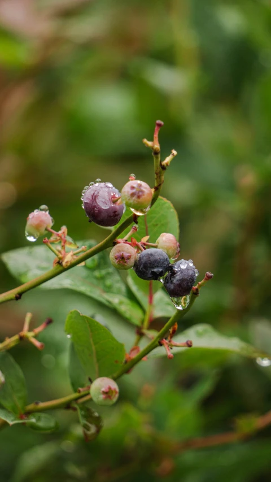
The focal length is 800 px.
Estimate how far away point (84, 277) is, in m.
0.281
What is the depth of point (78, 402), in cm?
26.1
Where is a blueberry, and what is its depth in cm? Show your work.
Pixel: (103, 204)
Endpoints: (93, 184), (113, 225)
Size in the image = sqrt((113 - 93)^2 + (225 - 184)^2) = 46 px
Real size: about 1.3 cm
Depth = focal length * real size / size in the image = 800 * 1.3 / 46 = 22.6 cm
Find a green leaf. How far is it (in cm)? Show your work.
Pixel: (94, 345)
Endpoints: (69, 312), (113, 372)
Size in the image = sqrt((113 - 69)^2 + (372 - 312)^2) = 74 px
Real size: about 2.4 cm
Depth = focal length * real size / size in the image = 800 * 2.4 / 74 = 25.9 cm
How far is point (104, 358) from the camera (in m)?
0.263
